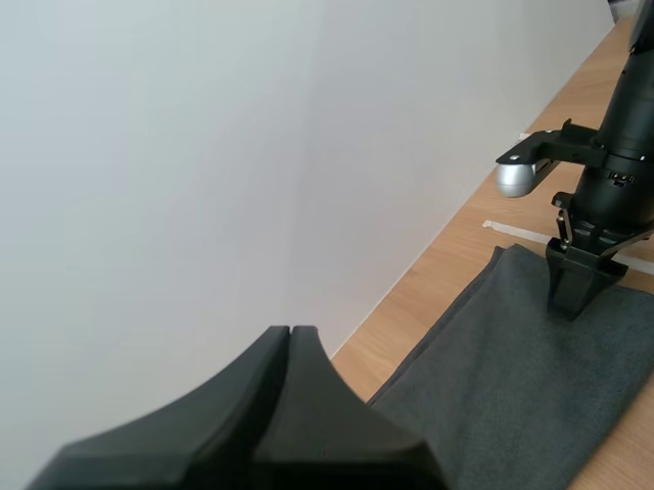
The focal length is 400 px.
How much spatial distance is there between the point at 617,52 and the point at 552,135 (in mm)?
394

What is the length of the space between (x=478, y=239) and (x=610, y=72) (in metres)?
0.318

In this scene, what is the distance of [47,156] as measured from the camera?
1.140ft

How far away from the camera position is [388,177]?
0.517 metres

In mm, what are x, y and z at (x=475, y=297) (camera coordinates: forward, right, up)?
(456, 163, -63)

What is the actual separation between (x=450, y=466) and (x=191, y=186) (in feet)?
1.208

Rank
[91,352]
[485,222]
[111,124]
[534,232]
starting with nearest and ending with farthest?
1. [111,124]
2. [91,352]
3. [534,232]
4. [485,222]

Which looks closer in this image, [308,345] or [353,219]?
[308,345]

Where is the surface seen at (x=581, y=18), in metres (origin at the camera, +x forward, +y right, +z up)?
(0.595, 0.375, 0.340)

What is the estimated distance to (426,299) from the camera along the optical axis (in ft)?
1.684

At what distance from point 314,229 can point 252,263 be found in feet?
0.279

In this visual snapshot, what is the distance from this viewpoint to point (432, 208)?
0.564 meters

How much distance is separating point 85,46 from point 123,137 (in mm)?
79

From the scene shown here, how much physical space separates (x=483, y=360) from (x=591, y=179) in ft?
0.663

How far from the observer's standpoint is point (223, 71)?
39.4 cm

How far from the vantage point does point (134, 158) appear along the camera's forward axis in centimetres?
37.8

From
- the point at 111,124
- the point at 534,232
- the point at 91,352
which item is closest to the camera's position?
the point at 111,124

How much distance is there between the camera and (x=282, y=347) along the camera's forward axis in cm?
10.4

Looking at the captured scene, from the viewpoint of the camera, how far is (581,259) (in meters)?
0.305

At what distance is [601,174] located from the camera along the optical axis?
294mm

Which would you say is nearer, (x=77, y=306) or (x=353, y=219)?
(x=77, y=306)

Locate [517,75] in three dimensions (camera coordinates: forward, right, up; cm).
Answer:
(56.9, 26.5, 24.3)

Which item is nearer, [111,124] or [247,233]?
[111,124]
